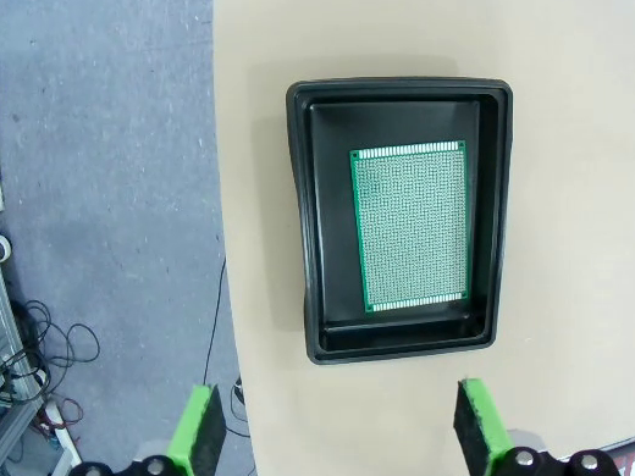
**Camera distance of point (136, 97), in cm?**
The distance between the lens and point (136, 97) is 107.5 centimeters.

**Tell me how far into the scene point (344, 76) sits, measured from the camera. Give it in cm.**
The depth of point (344, 76) is 27.2 centimeters.

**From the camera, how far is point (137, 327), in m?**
Point (137, 327) is at a depth of 1.293 meters.

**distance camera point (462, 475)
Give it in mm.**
The distance from the camera to point (462, 475) is 386 millimeters.

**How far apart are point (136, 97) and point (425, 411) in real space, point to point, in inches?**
Taking depth into account, point (136, 97) and point (425, 411) are 42.1 inches apart.

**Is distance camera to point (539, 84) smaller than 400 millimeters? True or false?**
true

